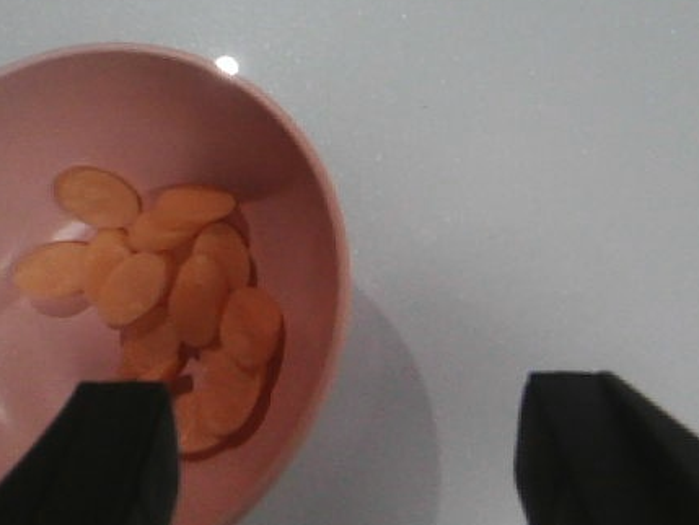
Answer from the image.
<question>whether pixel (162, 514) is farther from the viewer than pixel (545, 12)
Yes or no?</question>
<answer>no</answer>
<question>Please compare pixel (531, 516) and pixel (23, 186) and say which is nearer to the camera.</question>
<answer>pixel (531, 516)</answer>
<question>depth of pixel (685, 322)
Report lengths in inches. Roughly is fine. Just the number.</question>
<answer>9</answer>
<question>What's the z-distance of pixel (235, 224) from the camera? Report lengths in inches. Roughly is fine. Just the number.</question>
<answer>9</answer>
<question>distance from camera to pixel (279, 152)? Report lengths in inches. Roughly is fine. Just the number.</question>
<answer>8</answer>
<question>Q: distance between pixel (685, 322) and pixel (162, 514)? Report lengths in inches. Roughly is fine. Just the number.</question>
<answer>7</answer>
